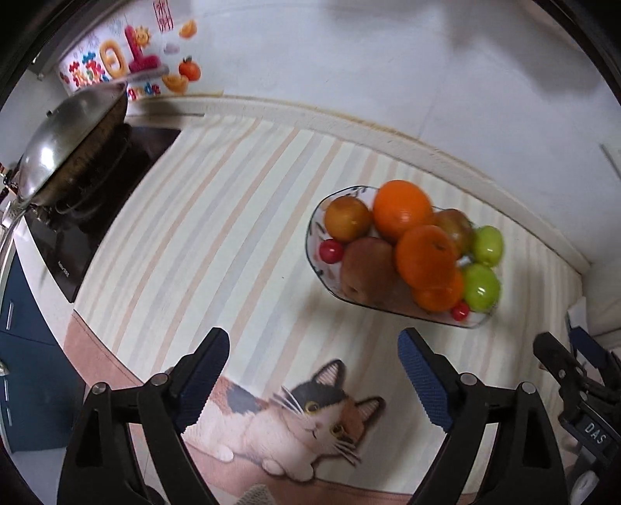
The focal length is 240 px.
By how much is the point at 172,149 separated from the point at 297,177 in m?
0.260

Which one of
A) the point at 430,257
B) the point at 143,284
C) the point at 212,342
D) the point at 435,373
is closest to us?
the point at 435,373

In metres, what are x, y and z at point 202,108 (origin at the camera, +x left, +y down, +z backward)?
(0.229, -0.322, -0.383)

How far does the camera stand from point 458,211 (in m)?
0.247

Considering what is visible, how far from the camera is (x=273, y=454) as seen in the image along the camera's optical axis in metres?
0.203

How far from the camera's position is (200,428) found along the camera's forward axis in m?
0.209

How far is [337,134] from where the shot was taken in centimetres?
35.7

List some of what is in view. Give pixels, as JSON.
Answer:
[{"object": "wok", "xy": [66, 144]}]

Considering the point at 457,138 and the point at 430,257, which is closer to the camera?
the point at 430,257

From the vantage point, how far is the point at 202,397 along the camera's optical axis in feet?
0.253

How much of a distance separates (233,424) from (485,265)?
1.157 feet

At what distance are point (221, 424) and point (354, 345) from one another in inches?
7.22

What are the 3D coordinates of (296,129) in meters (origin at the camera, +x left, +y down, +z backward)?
(0.027, -0.234, -0.371)

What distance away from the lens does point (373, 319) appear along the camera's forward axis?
263 mm

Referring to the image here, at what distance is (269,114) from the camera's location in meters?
0.362

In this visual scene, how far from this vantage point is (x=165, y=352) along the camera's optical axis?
24.1cm

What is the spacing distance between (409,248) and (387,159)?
22.5 centimetres

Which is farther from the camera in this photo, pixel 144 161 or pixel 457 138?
pixel 144 161
